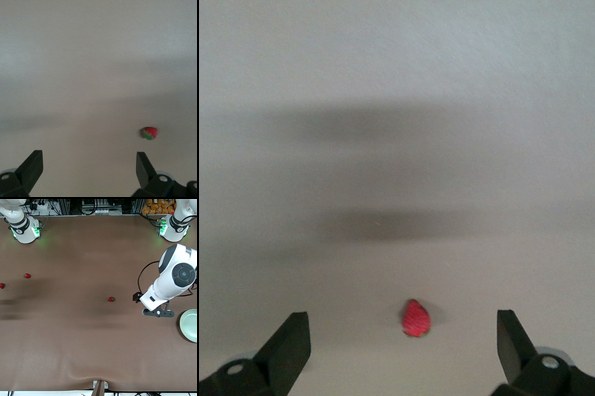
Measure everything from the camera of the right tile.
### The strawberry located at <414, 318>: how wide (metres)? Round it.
It measures about 0.03 metres.

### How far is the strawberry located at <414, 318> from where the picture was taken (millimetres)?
Roughly 336 millimetres from the viewpoint.

